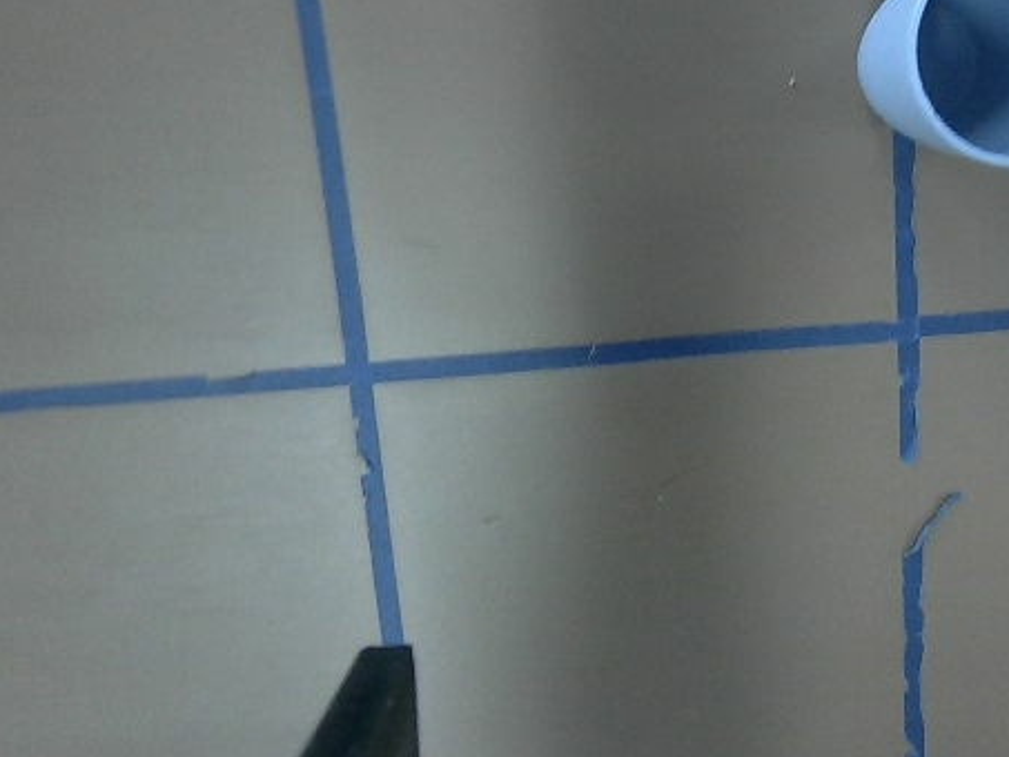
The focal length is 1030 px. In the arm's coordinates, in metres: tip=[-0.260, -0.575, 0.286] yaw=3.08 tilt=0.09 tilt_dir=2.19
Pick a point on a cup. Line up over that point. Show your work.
Cup: at (1001, 56)
Where the gripper would land: (632, 309)
Gap right in the picture ≈ 0.154 m
Gap up in the picture ≈ 0.109 m
Picture right, in the arm's axes = (cos(yaw), sin(yaw)) = (cos(3.08), sin(3.08)) = (-0.998, 0.062)
Picture up, in the arm's axes = (-sin(yaw), cos(yaw)) = (-0.062, -0.998)
Move = gap right × picture right + gap up × picture up = 0.154 × (-0.998, 0.062) + 0.109 × (-0.062, -0.998) = (-0.160, -0.099) m
Goal = tip + move = (-0.260, -0.575) + (-0.160, -0.099) = (-0.420, -0.674) m
Distance to move = √((-0.160)² + (-0.099)²) = 0.188 m
Lined up already (within 0.02 m)? 0.188 ≥ 0.02, so no
